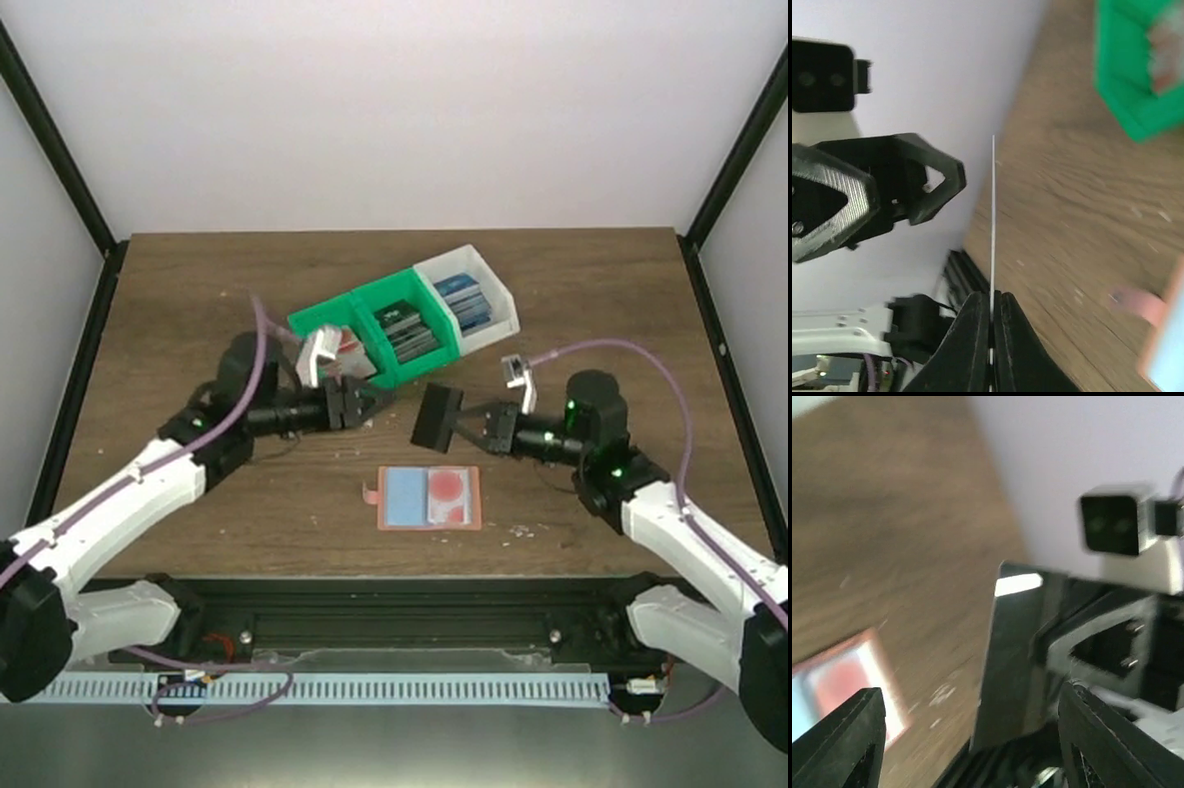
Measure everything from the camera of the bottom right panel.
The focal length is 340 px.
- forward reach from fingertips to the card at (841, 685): 15.1 cm
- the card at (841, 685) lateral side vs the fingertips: left
